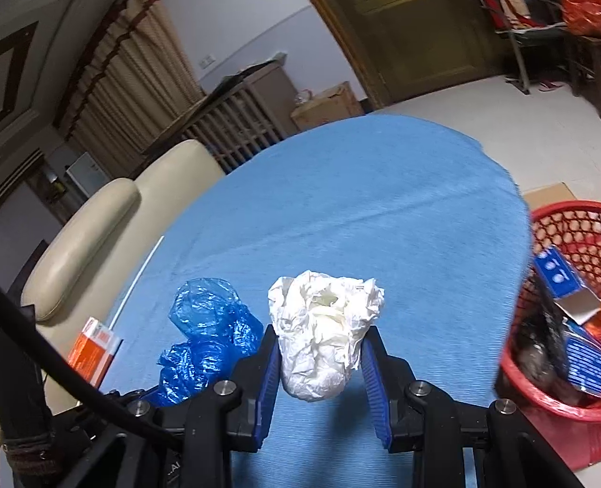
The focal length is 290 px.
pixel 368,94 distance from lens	227 centimetres
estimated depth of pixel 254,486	17 centimetres
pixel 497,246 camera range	20 centimetres
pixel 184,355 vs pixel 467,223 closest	pixel 184,355
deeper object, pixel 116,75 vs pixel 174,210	pixel 116,75
